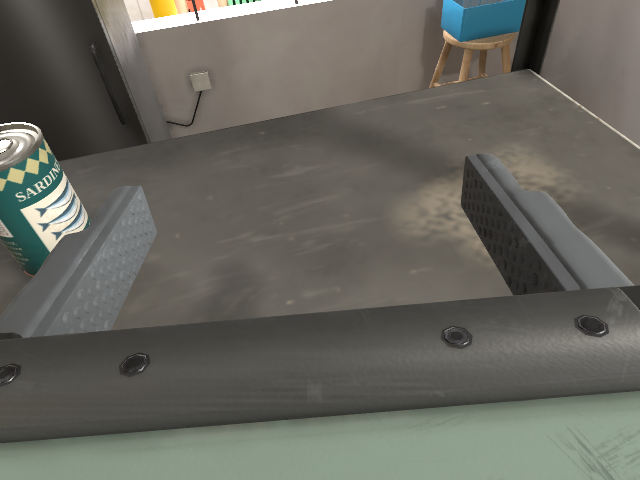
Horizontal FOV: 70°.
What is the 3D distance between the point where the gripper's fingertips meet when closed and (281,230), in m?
0.161

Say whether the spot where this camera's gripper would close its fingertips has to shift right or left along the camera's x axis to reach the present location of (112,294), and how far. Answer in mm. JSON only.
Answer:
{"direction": "left", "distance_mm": 53}

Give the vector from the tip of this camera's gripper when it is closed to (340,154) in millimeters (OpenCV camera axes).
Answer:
(22, -55, 220)

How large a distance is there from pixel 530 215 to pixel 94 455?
0.110 metres

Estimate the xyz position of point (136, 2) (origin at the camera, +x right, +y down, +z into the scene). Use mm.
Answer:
(-1418, -1835, 3547)

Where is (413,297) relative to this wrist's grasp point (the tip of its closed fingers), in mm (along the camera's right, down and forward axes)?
(60, 50, 108)

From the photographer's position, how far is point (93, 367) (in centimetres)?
7.2

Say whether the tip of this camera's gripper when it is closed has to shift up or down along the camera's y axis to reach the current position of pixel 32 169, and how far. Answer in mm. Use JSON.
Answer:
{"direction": "up", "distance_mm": 24}

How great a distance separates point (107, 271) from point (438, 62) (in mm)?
2222

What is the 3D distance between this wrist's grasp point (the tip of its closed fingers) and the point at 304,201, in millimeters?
180

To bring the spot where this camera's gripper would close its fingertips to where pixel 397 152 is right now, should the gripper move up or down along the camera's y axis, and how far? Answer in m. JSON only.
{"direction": "up", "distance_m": 0.056}

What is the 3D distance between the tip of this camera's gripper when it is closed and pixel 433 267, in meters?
0.149

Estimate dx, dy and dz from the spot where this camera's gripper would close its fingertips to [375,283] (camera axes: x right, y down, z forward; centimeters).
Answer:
(3.9, 4.3, 11.8)

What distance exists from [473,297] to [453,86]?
10.39 inches

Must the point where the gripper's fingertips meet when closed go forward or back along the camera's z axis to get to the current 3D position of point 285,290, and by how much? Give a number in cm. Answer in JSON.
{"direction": "forward", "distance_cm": 12.0}

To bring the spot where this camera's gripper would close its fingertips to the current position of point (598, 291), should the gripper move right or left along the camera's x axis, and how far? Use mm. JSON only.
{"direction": "right", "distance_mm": 52}

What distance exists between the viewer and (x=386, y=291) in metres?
0.276

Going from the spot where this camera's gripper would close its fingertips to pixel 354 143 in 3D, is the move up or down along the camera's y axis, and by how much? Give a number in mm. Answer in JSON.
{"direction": "up", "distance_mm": 67}

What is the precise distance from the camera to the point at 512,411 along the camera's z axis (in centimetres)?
5.9

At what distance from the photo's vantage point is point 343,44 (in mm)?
2119
